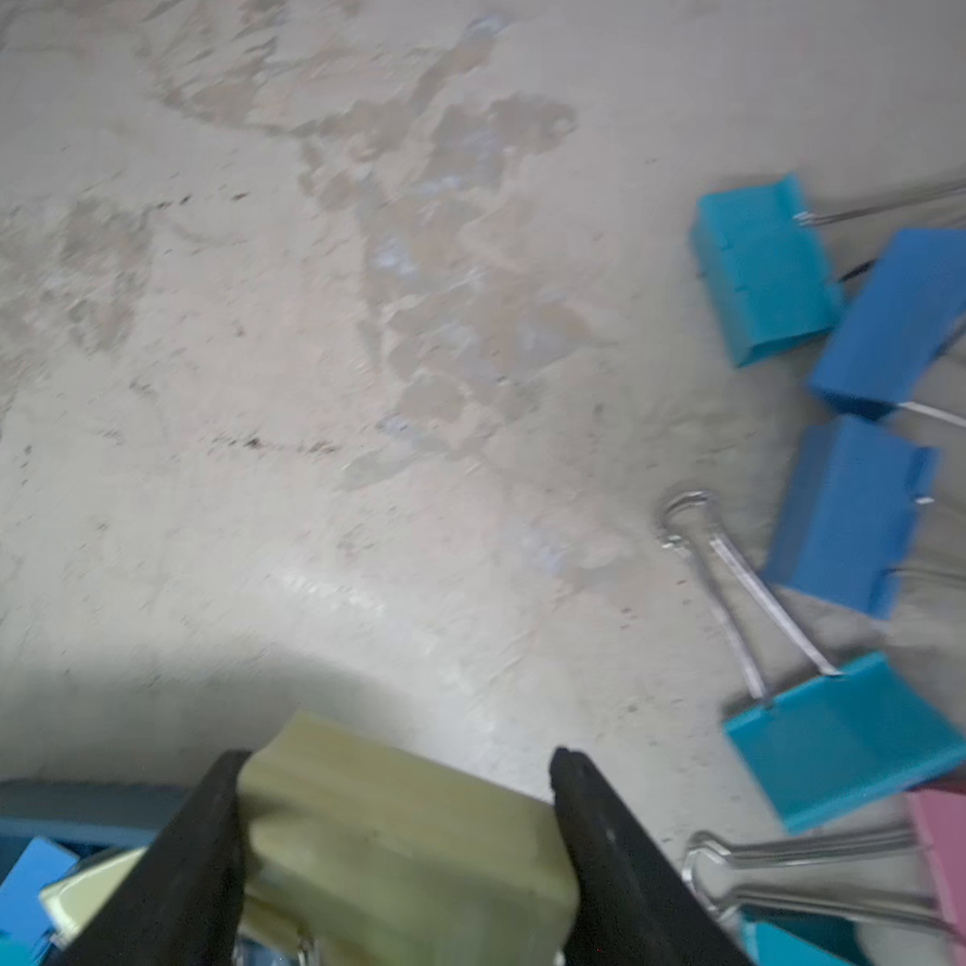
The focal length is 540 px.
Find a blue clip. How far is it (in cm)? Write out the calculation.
Position in the image: (774, 290)
Opposite edges: (740, 189), (793, 345)
Apparent size = sqrt((793 - 740)^2 + (345 - 189)^2) = 165 px
Real size: about 5.2 cm
Depth = focal length * real size / apparent size = 540 * 5.2 / 165 = 17.0 cm
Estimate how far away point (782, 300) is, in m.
0.172
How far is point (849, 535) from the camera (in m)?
0.162
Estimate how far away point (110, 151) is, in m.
0.308
